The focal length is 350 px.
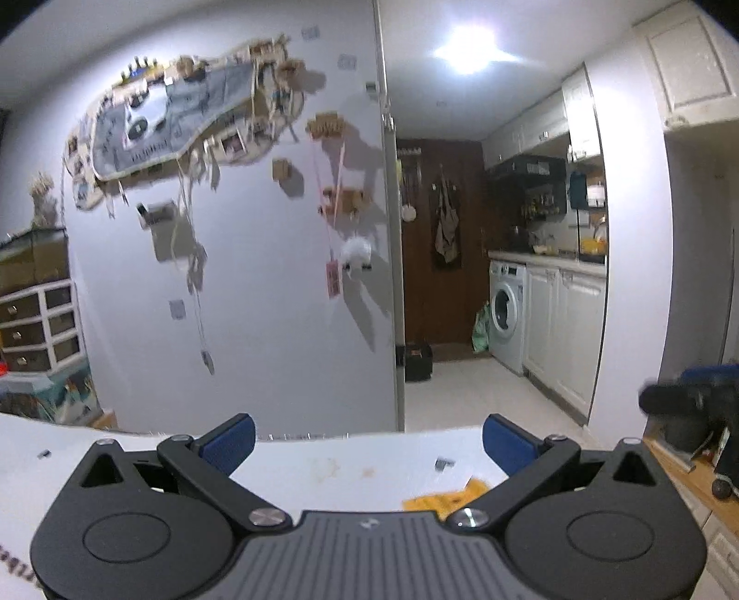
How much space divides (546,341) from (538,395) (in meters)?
0.38

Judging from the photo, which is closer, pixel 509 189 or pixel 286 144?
pixel 286 144

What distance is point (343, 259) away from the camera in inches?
35.80

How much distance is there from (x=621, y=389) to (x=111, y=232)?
2156mm

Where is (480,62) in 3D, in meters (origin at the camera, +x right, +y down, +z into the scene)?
(0.581, -1.426, 1.296)

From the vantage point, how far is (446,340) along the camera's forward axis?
323.7 centimetres

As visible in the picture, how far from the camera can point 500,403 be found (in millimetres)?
2103

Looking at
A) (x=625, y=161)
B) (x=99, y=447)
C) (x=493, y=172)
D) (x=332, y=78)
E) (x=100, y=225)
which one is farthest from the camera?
(x=493, y=172)

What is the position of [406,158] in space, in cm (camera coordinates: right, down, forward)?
(34.2, -161.4, 280.4)

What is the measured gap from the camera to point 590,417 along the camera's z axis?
1.52m

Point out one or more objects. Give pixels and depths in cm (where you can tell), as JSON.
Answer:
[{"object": "yellow box", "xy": [446, 497], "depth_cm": 31.8}, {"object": "dark bin", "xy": [684, 429]}, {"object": "table", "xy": [347, 466], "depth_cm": 42.9}, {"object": "washing machine", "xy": [506, 314], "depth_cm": 256.1}]

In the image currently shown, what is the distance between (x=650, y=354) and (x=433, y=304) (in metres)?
2.17

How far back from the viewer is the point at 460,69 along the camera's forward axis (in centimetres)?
140.8

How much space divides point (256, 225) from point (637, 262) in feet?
4.81

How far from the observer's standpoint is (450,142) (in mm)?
2788

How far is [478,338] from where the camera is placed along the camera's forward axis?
3.04 m

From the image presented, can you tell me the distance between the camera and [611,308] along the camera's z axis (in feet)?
4.37

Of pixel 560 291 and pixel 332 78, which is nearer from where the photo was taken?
pixel 332 78
